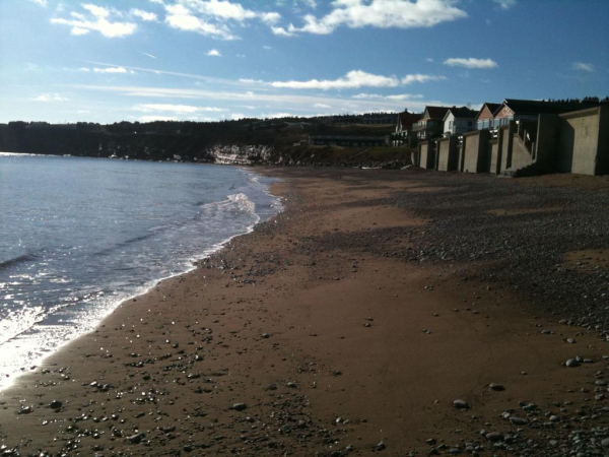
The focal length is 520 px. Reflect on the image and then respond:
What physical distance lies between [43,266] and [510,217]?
43.3 ft

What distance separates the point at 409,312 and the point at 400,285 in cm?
161

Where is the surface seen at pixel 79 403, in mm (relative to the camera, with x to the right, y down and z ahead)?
(-2505, 1951, 5797)

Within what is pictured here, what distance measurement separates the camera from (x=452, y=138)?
164ft

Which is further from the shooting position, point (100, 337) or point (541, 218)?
point (541, 218)

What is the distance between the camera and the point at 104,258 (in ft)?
49.0

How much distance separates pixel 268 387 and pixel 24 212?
83.0 ft

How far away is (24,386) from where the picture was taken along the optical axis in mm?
6324

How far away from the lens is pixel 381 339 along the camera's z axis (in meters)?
7.53

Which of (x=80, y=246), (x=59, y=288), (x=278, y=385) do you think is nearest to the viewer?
(x=278, y=385)

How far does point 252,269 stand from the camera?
12.8 metres

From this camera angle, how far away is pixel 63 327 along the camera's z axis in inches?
341

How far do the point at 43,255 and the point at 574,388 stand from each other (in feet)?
47.5

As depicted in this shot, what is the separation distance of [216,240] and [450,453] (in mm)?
14666

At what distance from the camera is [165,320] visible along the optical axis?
8.99 metres

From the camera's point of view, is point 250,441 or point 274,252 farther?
point 274,252

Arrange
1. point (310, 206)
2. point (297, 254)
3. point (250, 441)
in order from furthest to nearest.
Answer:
point (310, 206)
point (297, 254)
point (250, 441)

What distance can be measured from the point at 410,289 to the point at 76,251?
11.0 m

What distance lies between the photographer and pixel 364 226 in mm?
18172

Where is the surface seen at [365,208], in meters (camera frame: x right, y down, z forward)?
(2.79, -0.90, 23.62)

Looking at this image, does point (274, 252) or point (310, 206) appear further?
point (310, 206)

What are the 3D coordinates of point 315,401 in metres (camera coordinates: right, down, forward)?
(0.12, 1.88, 5.66)

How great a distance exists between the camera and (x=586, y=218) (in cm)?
1353
